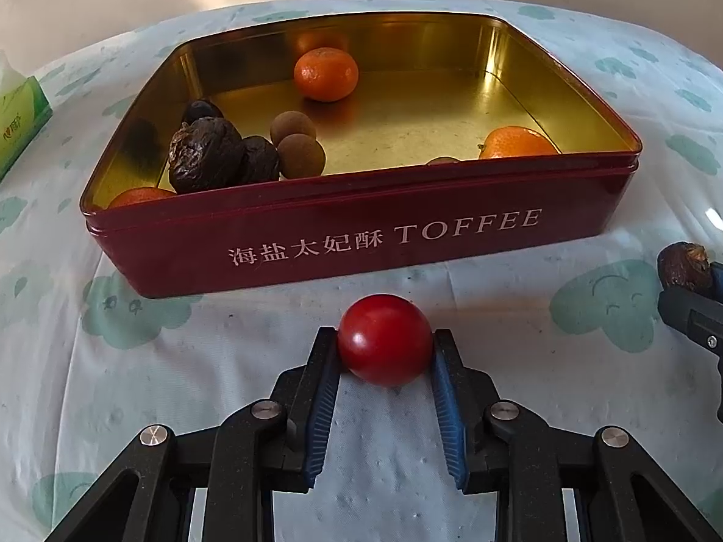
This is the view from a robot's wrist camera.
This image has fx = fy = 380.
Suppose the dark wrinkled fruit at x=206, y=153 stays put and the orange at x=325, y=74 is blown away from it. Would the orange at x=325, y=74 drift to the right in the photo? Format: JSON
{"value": "yes"}
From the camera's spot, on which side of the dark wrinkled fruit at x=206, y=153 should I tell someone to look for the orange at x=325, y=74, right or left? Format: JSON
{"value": "right"}
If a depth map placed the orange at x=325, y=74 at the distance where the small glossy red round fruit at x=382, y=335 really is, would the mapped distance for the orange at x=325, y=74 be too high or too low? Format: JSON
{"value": "too low"}
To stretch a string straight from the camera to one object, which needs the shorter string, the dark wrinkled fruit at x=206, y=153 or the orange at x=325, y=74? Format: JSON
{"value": "the dark wrinkled fruit"}
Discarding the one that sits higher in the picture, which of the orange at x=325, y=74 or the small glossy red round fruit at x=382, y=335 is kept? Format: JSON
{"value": "the small glossy red round fruit"}
